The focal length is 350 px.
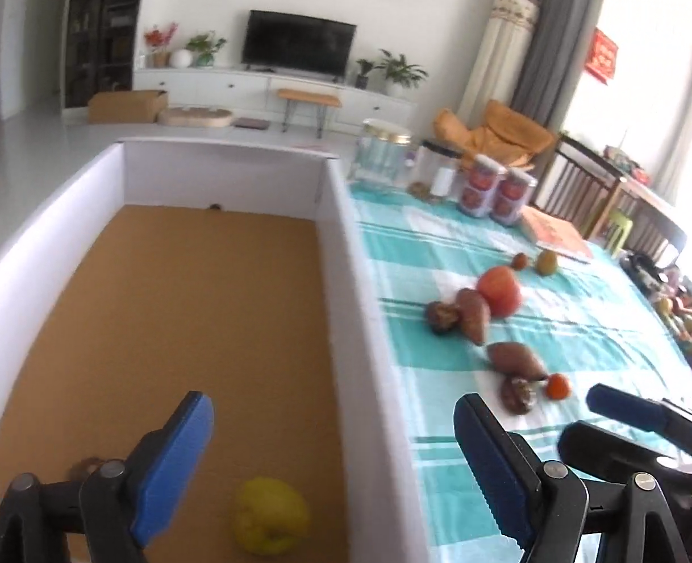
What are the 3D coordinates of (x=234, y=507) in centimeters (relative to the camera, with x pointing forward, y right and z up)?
(18.9, -7.3, -14.9)

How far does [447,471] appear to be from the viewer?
0.829 ft

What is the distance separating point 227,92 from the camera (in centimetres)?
239.7

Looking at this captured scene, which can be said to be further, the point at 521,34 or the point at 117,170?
the point at 521,34

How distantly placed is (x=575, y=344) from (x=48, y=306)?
66.4cm

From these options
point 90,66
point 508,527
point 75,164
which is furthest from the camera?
point 90,66

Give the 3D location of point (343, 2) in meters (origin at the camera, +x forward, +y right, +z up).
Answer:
(2.152, 0.009, 2.233)

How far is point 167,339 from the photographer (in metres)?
0.278

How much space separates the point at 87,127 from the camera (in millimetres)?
2036

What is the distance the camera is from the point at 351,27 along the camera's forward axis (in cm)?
227.7

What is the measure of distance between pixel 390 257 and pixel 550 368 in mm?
262

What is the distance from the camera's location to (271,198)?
461 mm

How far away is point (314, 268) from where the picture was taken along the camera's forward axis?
0.410 metres

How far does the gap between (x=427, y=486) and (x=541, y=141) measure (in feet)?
8.212

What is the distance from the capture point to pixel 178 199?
43.6 centimetres

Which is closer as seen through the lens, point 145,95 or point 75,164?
point 75,164

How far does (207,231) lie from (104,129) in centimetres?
254.5

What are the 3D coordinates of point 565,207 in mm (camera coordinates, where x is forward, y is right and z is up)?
(2159, 1594, 553)

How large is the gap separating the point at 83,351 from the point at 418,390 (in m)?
0.310

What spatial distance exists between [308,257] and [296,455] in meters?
0.246

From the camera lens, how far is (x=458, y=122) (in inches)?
81.20

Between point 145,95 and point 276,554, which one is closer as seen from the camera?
point 276,554

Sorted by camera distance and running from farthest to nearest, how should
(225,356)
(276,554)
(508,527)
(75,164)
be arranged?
(75,164), (225,356), (276,554), (508,527)
